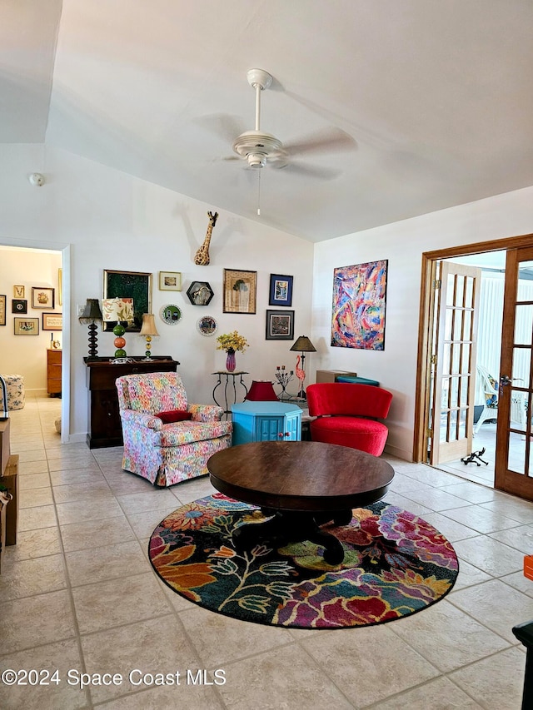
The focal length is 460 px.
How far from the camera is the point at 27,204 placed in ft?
16.0

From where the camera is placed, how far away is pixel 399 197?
4.40m

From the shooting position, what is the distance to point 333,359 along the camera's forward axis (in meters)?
6.09

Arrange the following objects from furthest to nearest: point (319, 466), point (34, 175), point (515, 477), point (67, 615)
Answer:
point (34, 175) > point (515, 477) > point (319, 466) > point (67, 615)

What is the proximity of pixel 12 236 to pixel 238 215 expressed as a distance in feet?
8.51

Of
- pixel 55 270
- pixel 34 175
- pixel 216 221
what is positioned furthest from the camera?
pixel 55 270

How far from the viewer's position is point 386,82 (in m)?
2.79

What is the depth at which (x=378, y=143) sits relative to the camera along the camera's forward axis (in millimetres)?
3516

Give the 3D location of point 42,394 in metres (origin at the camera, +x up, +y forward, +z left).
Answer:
(-0.72, 8.58, 4.14)

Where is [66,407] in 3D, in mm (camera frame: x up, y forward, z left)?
(-583, 5164, 2225)

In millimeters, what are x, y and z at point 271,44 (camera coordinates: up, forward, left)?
(1764, 2641, -31)

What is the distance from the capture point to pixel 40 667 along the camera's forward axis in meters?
1.82

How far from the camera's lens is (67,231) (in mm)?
5078

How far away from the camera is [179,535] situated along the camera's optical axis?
294 centimetres

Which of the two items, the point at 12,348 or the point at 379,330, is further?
the point at 12,348

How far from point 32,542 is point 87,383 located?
2529 millimetres

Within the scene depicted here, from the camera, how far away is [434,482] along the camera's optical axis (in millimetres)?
4164

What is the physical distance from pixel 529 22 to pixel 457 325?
3.04 m

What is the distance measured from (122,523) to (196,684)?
1.53 meters

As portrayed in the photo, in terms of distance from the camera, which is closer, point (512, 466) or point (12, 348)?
point (512, 466)

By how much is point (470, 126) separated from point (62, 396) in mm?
4623

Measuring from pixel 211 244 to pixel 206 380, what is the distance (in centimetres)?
172

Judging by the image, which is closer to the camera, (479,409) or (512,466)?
(512,466)
